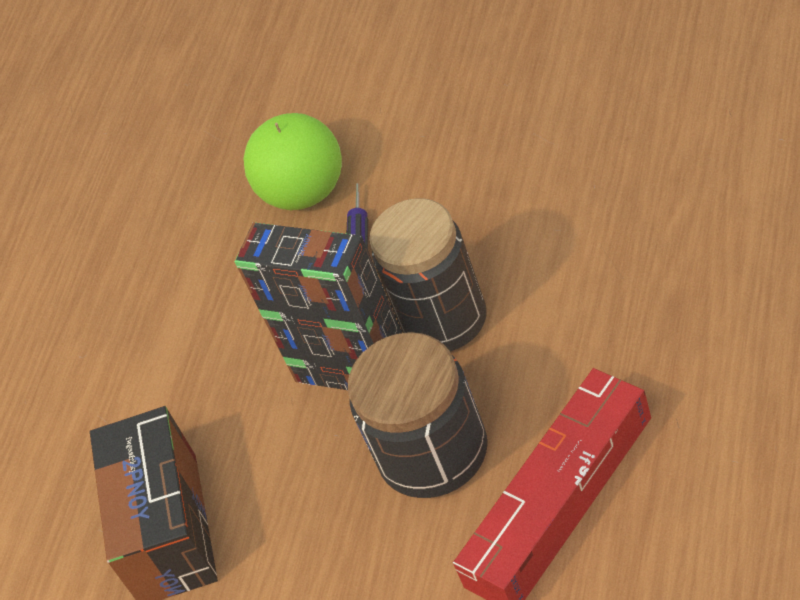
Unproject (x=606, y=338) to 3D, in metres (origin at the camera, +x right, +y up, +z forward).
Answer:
(0.162, -0.030, 1.461)

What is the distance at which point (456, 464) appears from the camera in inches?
54.42

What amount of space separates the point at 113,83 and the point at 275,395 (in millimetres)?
432

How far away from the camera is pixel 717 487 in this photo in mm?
1357

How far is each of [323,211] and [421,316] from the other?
20.8 centimetres

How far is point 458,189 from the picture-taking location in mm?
1593

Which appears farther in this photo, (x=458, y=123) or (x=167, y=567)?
(x=458, y=123)

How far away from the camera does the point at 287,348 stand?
146.8 cm

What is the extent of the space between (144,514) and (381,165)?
1.357 ft

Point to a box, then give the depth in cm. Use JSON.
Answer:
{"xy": [553, 489], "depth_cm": 134.3}

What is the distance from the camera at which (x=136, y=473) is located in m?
1.401

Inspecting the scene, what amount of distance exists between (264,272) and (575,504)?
0.285 metres

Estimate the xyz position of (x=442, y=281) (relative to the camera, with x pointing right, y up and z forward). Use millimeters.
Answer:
(32, 14, 1419)

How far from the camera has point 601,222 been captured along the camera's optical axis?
1.532 m

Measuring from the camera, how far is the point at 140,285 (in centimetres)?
161.5

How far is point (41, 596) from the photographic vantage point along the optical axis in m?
1.444

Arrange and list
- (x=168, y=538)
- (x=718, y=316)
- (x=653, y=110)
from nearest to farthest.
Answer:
(x=168, y=538) → (x=718, y=316) → (x=653, y=110)

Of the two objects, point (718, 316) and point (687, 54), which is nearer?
point (718, 316)
